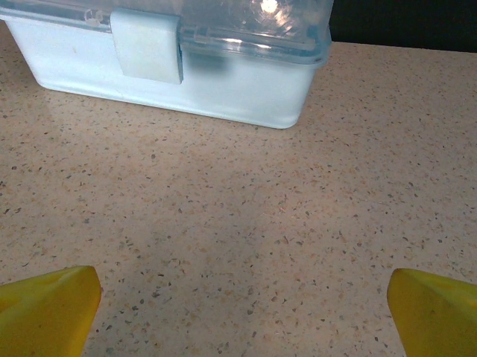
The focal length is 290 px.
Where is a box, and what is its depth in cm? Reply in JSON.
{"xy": [232, 59], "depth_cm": 21.4}
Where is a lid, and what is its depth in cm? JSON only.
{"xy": [284, 30], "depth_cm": 20.3}
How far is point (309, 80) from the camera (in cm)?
22.9
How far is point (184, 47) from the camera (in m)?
0.209
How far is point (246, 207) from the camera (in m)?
0.206
